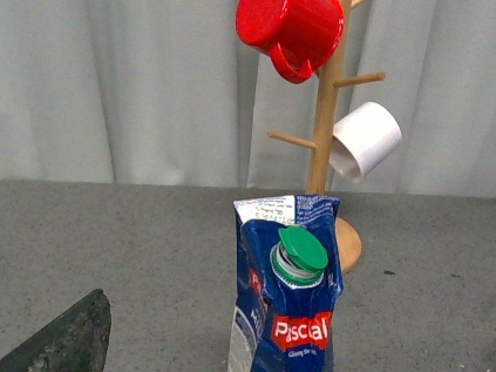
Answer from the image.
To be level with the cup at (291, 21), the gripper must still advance 0.333 meters.
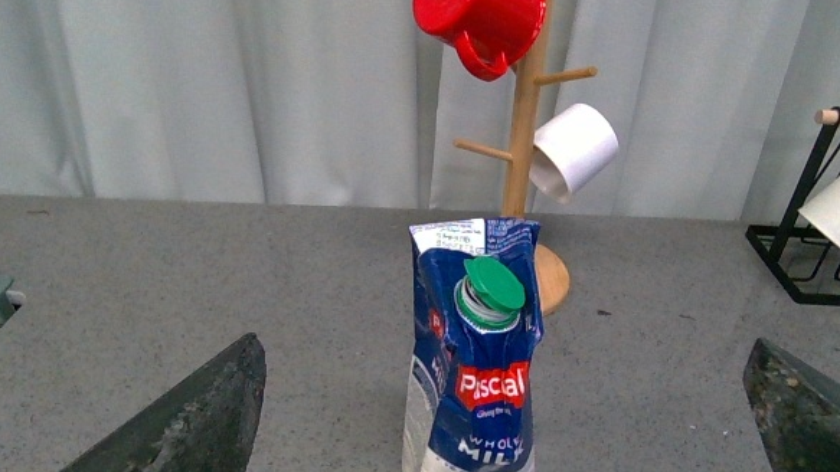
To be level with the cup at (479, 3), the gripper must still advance 0.332 meters.
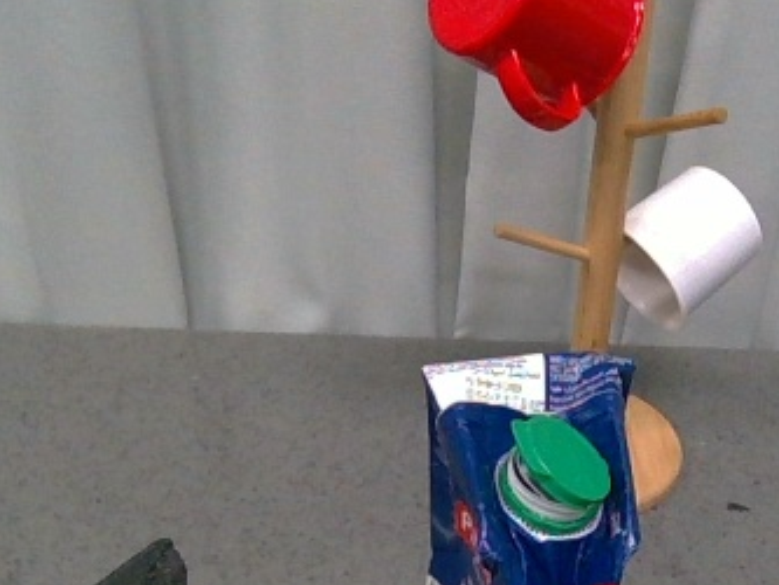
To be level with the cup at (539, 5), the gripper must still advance 0.332 meters.
